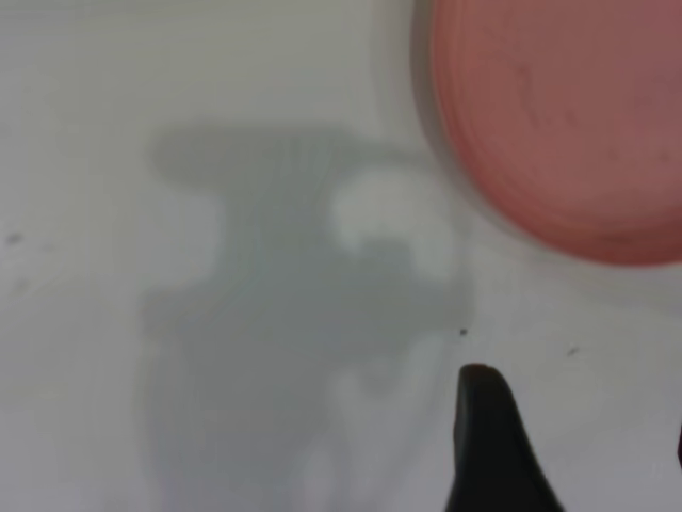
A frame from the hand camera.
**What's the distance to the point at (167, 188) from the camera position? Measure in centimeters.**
30.7 centimeters

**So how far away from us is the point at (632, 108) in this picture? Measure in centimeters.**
32.3 centimeters

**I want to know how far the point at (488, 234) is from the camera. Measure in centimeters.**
32.5 centimeters

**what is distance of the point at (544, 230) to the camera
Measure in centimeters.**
32.4 centimeters

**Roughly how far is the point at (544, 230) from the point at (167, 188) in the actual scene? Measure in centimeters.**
18.3 centimeters

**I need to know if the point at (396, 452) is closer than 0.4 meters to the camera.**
Yes

